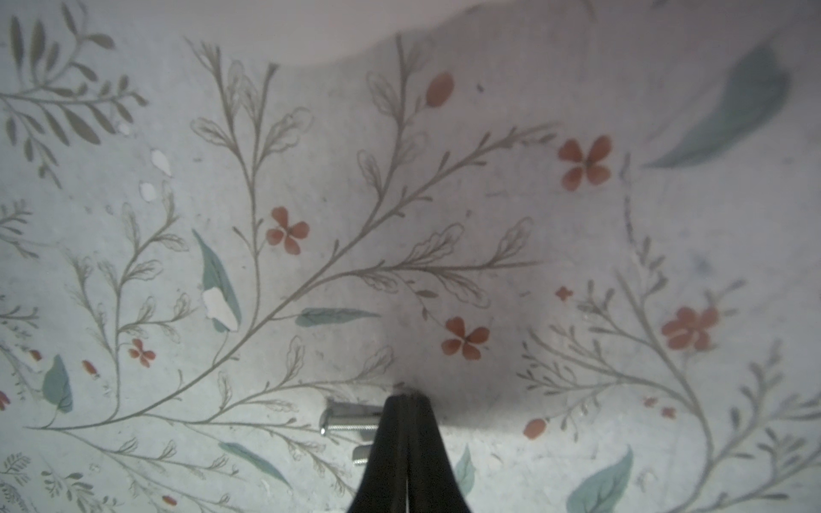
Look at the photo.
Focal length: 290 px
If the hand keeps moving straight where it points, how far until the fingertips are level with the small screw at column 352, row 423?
0.5 cm
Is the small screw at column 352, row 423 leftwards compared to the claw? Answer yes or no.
Yes
